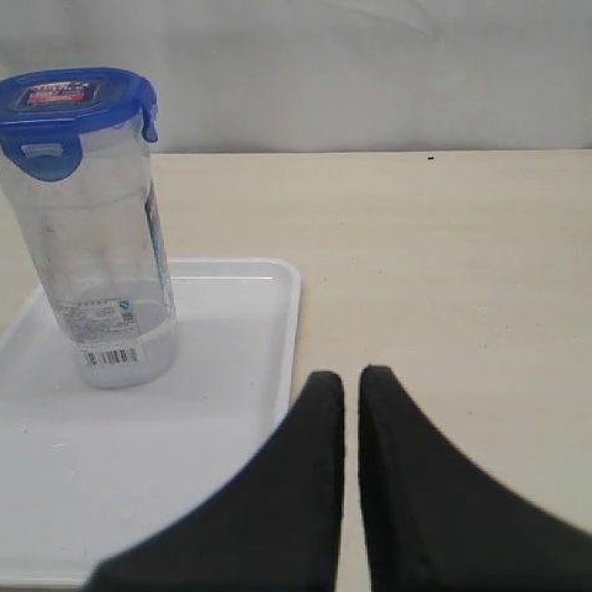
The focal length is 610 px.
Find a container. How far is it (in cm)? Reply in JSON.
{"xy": [63, 135], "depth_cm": 28.3}
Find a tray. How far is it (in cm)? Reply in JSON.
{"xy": [58, 471], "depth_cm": 33.2}
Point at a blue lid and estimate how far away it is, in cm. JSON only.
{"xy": [49, 105], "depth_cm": 29.7}
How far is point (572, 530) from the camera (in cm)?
6.2
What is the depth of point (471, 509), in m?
0.07
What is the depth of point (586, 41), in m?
0.64
